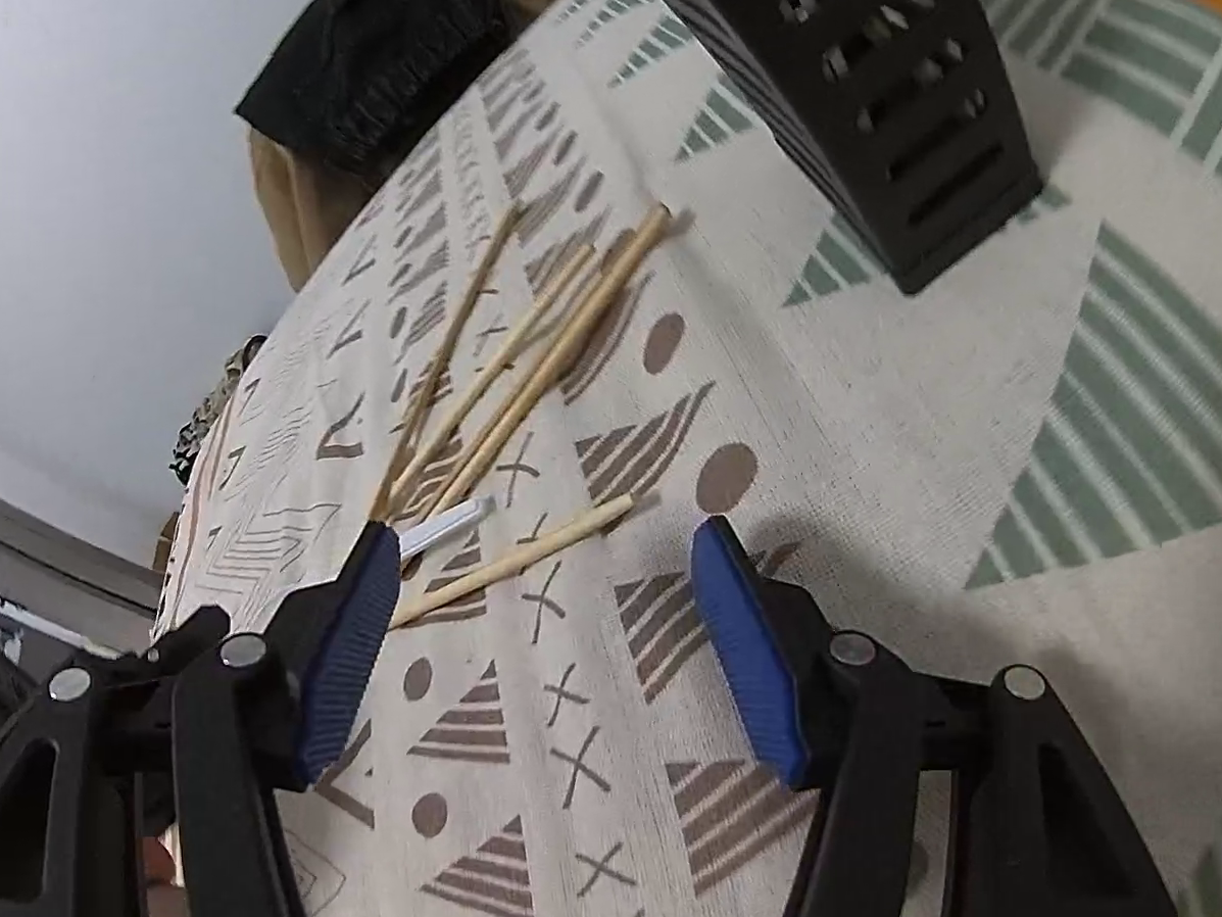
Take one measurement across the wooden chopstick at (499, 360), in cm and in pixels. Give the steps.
True size ~ 12.0 cm
Endpoints: (396, 493), (590, 246)
Size in pixels = sqrt((590 - 396)**2 + (493 - 246)**2) = 314 px
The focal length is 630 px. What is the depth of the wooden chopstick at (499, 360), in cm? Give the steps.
Distance from the camera = focal length * true size / size in pixels = 630 * 12.0 / 314 = 24.1 cm
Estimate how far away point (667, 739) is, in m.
0.117
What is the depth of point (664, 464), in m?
0.156
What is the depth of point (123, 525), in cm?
233.1
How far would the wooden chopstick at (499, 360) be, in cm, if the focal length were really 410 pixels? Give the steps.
Distance from the camera = focal length * true size / size in pixels = 410 * 12.0 / 314 = 15.7 cm
